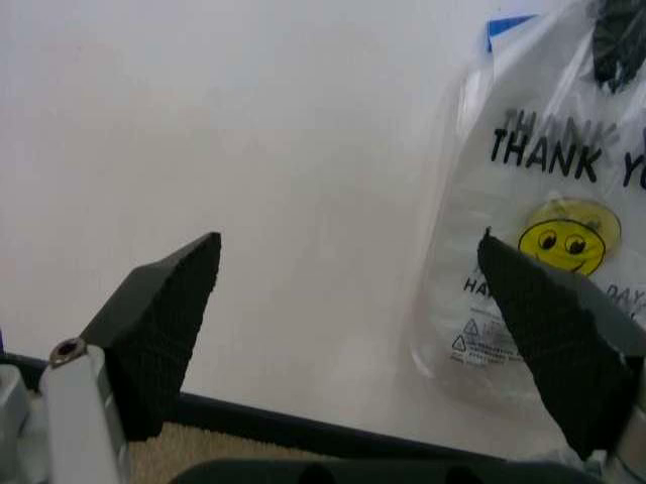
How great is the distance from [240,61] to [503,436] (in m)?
0.60

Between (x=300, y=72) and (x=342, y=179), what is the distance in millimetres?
114

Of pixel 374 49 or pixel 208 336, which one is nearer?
pixel 374 49

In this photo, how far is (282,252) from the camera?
18.36 inches

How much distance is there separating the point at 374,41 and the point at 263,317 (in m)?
0.32

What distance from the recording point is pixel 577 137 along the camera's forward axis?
37.9 cm

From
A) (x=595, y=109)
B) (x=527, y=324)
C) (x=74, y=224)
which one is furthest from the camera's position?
(x=74, y=224)

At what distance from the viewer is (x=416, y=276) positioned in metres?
0.47

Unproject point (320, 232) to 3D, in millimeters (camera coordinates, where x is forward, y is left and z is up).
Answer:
(456, 3, 12)

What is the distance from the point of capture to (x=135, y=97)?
0.41m

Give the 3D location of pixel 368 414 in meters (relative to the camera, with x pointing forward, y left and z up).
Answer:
(0.544, -0.077, -0.214)

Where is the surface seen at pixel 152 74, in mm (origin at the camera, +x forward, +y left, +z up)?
(404, 212, 159)

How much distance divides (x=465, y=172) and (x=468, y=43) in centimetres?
11.3

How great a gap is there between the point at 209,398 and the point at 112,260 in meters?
0.22

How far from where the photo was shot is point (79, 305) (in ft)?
1.64

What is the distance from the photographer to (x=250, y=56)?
39.6 cm

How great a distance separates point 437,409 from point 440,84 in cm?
38.0

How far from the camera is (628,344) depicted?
0.07 meters

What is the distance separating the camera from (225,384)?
0.53 metres

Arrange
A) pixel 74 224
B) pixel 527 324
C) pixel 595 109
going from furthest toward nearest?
pixel 74 224 > pixel 595 109 > pixel 527 324

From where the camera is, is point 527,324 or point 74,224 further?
point 74,224

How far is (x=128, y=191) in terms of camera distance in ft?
1.47
